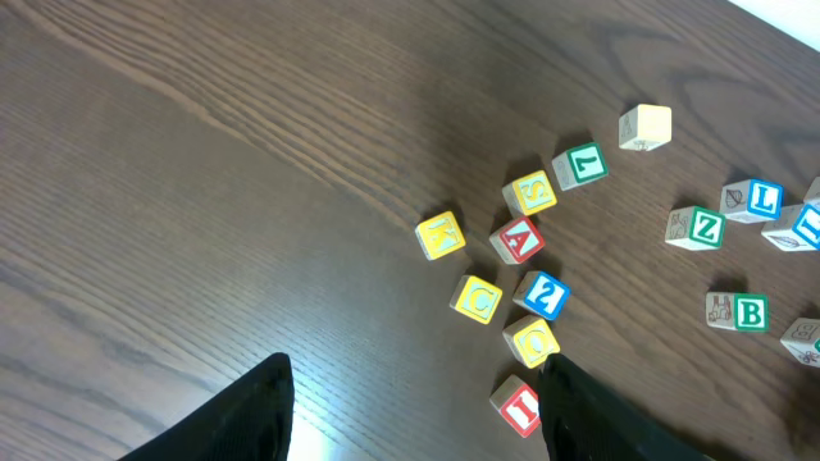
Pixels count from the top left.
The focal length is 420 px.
Comparing the yellowish cube near x=645, y=126 and the yellow-faced block near x=440, y=236, the object at the greater distance from the gripper's fingertips is the yellowish cube.
Going from the yellow-faced block near x=440, y=236 to the yellowish block near x=528, y=334 in camera left/right, up/down and forward/back terms: 3 inches right, 3 inches down and 0 inches back.
